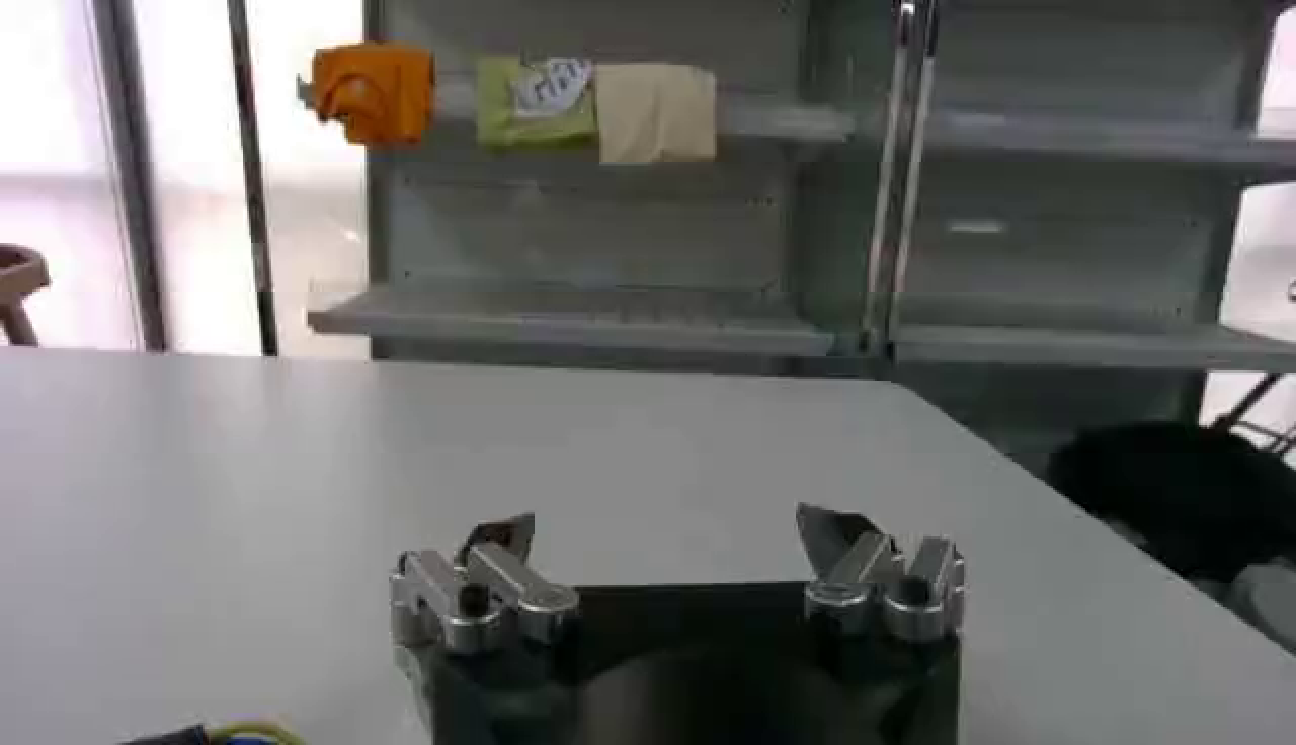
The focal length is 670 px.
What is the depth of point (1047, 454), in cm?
159.7
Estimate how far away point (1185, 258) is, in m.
1.524
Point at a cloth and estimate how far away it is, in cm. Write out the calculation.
Location: (655, 100)
Edge pixels: (598, 113), (715, 113)
Size in pixels = 715 - 598 = 117 px
Actual size ≈ 18.7 cm
Depth = focal length × actual size / size in pixels = 670 × 18.7 / 117 = 107.1 cm
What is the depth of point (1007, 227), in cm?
149.4
